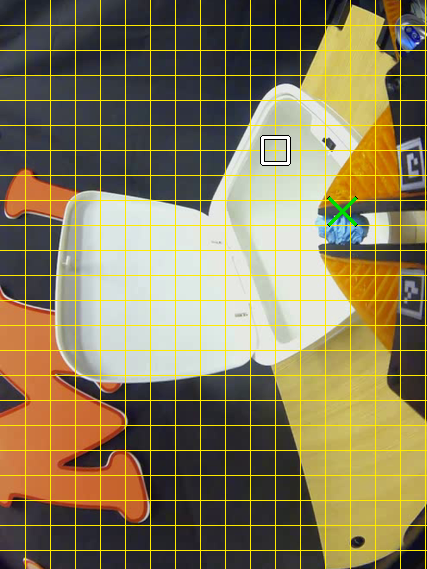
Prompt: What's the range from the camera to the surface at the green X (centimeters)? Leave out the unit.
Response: 11.9

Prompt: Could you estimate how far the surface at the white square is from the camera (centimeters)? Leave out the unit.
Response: 25.8

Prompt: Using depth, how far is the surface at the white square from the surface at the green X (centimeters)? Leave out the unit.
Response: 17.4

